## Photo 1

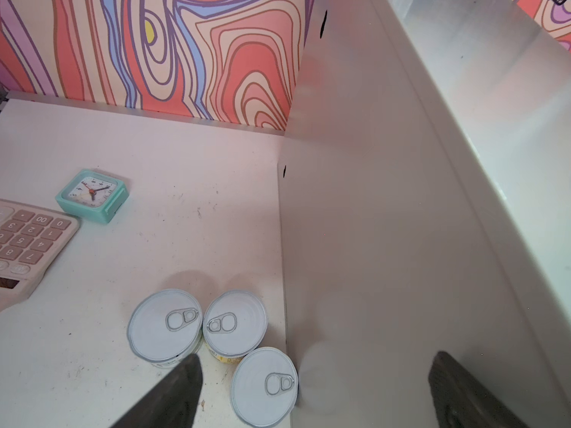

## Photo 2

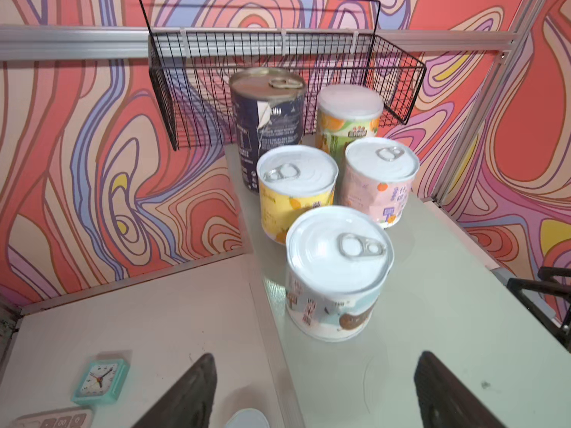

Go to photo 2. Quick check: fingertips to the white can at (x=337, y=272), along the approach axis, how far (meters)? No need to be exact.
Looks like 0.07 m.

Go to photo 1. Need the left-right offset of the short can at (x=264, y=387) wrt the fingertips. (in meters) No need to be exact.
0.06 m left or so.

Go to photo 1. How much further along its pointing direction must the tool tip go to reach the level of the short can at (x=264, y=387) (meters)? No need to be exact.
0.12 m along the approach axis.

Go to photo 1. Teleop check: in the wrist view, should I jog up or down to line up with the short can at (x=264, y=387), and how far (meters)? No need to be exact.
Jog 0.19 m down.

